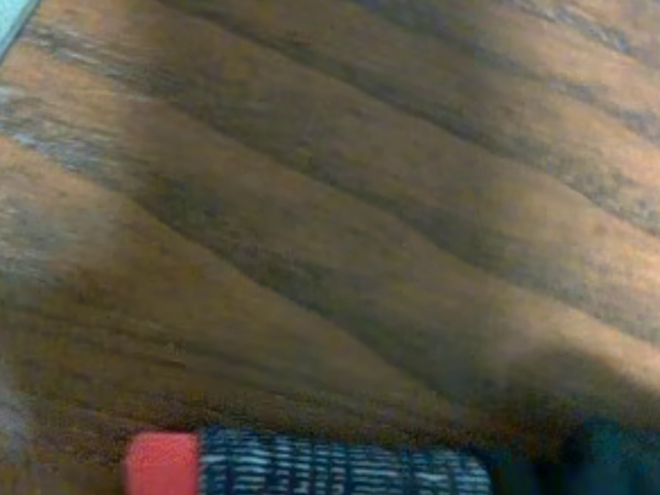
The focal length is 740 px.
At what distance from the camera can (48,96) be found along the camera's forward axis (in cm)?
9.7

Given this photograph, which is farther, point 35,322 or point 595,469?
point 595,469

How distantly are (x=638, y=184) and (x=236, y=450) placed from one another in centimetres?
7.4

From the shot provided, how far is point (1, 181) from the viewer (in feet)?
0.308

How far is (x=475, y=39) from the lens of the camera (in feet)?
0.383

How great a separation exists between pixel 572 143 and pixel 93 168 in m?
0.072

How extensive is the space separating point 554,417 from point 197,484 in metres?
0.056

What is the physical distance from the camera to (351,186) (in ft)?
0.358

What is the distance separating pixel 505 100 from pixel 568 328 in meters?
0.036

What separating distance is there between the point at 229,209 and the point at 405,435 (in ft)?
0.137

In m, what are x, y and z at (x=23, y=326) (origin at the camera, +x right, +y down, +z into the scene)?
(-0.041, 0.011, 0.094)

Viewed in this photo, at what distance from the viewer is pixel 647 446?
119 mm

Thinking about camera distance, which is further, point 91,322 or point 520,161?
point 520,161

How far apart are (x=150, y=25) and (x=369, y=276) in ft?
0.155

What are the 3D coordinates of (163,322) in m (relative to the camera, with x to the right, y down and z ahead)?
(-0.023, 0.010, 0.100)

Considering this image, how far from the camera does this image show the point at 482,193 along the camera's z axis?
0.116m

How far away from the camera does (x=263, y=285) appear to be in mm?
104

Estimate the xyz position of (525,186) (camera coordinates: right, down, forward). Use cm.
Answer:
(2.8, -0.9, 11.8)

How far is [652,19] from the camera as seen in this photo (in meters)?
0.126

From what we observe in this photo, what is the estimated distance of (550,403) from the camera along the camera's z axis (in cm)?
11.7
